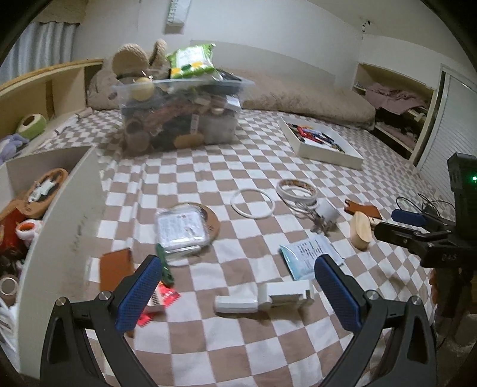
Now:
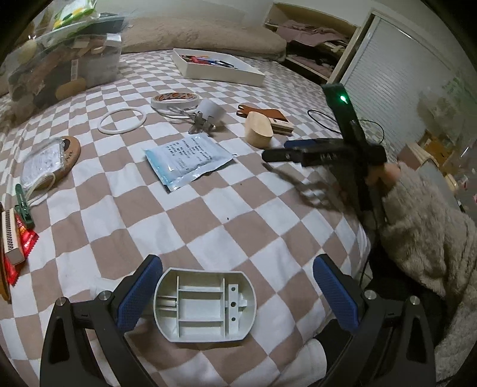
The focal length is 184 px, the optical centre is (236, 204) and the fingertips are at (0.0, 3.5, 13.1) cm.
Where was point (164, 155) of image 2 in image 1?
[295, 253]
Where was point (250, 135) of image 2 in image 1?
[355, 237]
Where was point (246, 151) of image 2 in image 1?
[350, 252]
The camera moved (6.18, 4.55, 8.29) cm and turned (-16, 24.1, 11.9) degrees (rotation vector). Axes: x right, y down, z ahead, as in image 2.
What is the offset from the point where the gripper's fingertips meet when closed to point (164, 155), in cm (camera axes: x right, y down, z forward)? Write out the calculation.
Same point in image 1: (295, 253)
Lens distortion: too large to triangulate
Estimated depth ≈ 19.0 cm
Right of the camera ≈ -8.2 cm
Down from the camera ≈ -5.6 cm
From the fingertips = (right, down, depth) - fingertips = (-8.2, -5.6, 19.0) - (0.0, 3.5, 13.1) = (-8.2, -9.1, 5.9) cm
If I closed now, would that point be between the fingertips? no
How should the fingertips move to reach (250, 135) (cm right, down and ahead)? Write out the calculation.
Same point in image 1: (355, 237)
Lens distortion: too large to triangulate
Estimated depth ≈ 26.5 cm
Right of the camera ≈ 2.1 cm
Down from the camera ≈ -10.6 cm
From the fingertips = (right, down, depth) - fingertips = (2.1, -10.6, 26.5) - (0.0, 3.5, 13.1) = (2.1, -14.1, 13.4) cm
If I closed now, would that point be between the fingertips? no
